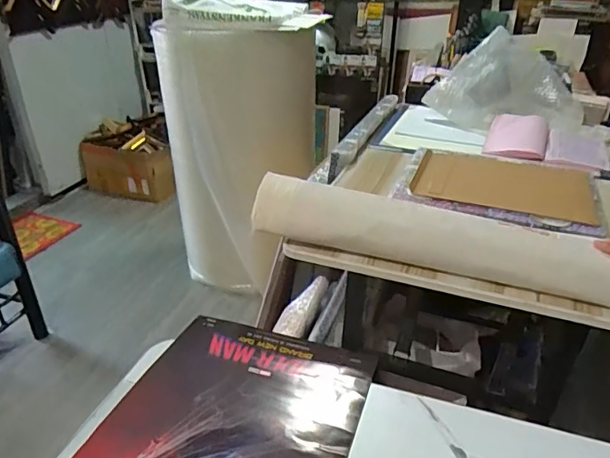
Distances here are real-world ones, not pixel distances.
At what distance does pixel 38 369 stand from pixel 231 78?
1.12 m

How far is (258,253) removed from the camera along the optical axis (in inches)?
74.55

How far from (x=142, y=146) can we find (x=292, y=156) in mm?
1181

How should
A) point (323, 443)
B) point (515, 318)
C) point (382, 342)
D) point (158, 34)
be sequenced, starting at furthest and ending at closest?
point (158, 34)
point (382, 342)
point (515, 318)
point (323, 443)

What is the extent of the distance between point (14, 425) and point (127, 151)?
1.66m

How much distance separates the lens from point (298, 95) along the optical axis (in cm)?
172.0

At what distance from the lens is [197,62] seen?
1507mm

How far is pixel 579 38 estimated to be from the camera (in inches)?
85.49

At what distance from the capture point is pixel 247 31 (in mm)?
1512

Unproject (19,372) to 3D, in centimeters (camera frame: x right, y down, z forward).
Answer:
(-91.5, 46.1, 152.0)

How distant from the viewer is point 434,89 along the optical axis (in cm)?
144.8

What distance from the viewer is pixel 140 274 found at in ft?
6.62

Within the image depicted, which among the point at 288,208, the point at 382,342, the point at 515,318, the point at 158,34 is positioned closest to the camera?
the point at 288,208

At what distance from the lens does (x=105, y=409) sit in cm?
63.4

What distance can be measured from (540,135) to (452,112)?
0.24 m

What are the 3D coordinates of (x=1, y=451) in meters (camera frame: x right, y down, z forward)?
(-0.803, 0.587, 1.242)

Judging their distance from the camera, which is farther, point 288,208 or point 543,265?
point 288,208

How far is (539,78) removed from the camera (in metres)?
1.47

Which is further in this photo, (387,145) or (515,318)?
(387,145)

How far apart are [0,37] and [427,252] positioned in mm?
2544

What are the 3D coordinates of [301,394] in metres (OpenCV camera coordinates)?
(-0.005, 0.225, 0.662)

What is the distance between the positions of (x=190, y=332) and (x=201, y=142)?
1.04 metres

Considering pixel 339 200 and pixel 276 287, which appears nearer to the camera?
pixel 339 200
